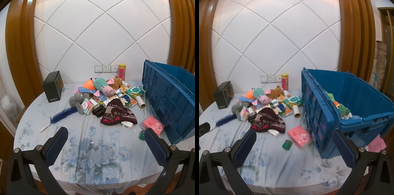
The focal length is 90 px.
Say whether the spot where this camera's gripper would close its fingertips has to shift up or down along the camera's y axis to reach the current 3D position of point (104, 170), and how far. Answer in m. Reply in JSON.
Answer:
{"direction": "down", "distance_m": 0.268}

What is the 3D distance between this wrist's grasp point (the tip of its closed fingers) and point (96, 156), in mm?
324

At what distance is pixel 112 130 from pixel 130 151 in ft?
0.50

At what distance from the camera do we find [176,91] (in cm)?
27.9

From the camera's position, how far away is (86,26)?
665 mm

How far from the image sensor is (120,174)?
277 mm

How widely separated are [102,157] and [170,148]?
37.4 cm

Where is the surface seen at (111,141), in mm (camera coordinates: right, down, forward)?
(65, 220, 417)

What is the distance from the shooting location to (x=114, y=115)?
512mm

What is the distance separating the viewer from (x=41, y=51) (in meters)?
0.77

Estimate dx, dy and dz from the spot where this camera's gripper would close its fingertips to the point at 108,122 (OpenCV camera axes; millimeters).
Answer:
(50, 97, 365)

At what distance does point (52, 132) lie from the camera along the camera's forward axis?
0.47m

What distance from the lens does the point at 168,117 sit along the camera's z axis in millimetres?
342

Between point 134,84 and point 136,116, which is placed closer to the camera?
point 136,116

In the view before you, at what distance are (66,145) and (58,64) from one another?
2.608 feet

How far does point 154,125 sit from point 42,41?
1.19 metres

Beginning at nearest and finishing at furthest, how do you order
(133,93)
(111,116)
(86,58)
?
(111,116) → (133,93) → (86,58)

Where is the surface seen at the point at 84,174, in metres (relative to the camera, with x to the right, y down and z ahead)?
(-0.063, 0.322, 0.290)

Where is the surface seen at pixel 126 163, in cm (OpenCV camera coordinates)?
(12.0, 28.9, 31.5)

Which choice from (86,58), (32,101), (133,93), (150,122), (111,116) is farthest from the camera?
(32,101)

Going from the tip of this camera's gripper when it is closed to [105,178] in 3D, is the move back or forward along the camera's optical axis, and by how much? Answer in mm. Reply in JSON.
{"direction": "forward", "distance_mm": 141}

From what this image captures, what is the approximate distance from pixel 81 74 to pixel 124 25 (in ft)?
2.21

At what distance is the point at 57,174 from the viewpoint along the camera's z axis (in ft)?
0.91

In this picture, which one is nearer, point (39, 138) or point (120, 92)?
point (39, 138)

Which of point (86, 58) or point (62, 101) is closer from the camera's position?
point (62, 101)

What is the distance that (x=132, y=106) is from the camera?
60.9cm

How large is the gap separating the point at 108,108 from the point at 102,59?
21.95 inches
